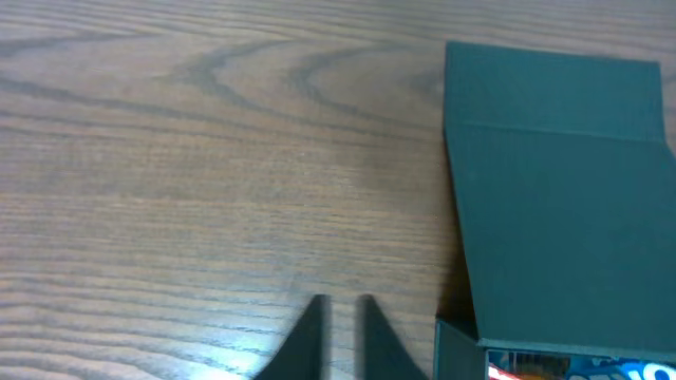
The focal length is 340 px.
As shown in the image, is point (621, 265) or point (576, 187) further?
point (576, 187)

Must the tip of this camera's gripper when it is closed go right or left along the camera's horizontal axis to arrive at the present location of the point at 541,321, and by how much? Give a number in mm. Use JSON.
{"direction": "right", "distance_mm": 119}

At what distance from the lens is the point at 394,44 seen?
0.309m

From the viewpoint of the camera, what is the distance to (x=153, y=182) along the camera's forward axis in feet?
0.924

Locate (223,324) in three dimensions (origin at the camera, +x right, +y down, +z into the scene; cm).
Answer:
(-9.2, 10.5, 26.7)

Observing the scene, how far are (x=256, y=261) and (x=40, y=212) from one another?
179 mm

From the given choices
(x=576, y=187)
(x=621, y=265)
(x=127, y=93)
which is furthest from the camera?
(x=127, y=93)

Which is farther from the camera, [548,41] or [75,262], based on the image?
[548,41]

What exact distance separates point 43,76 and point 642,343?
48.0cm

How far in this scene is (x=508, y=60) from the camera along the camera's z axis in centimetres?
30.9

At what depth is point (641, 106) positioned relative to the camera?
12.10 inches

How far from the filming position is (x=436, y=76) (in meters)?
0.305

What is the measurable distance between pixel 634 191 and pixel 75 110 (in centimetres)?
46.1

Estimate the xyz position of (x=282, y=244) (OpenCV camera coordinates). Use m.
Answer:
(-0.047, 0.044, 0.278)

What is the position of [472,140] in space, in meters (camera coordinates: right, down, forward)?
(0.108, -0.041, 0.282)

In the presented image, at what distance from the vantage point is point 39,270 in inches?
10.54

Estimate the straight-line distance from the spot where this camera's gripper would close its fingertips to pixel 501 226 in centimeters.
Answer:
18.0

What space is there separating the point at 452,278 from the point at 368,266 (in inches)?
2.75

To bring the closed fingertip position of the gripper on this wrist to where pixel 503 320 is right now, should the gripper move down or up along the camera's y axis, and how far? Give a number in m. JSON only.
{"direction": "down", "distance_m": 0.042}

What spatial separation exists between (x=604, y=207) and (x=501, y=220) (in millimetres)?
87

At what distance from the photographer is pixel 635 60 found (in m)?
0.315

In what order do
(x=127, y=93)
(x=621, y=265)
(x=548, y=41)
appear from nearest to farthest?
(x=621, y=265), (x=127, y=93), (x=548, y=41)

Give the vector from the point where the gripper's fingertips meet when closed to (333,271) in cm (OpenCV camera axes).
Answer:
(-0.5, 3.2, 18.1)

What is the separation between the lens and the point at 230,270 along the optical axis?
0.273m

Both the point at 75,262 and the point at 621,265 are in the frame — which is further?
the point at 75,262

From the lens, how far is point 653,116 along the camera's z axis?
1.005ft

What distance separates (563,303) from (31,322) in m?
0.380
